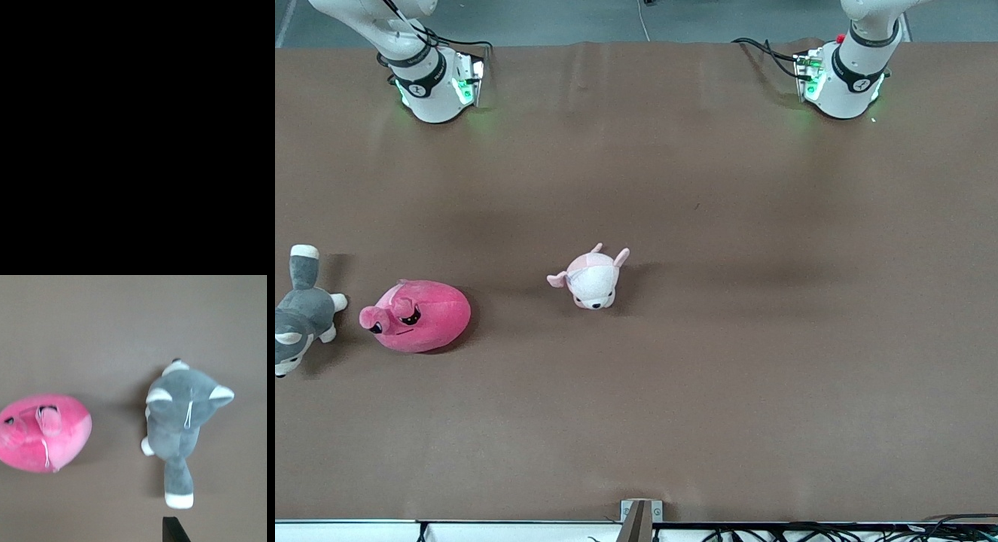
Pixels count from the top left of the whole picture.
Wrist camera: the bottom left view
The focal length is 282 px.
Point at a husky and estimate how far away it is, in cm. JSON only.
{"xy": [181, 419], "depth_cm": 46.4}
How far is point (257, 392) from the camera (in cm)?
60.2
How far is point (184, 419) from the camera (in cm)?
46.2
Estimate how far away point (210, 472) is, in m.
0.626
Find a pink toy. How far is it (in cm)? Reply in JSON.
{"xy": [41, 432], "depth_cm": 44.6}
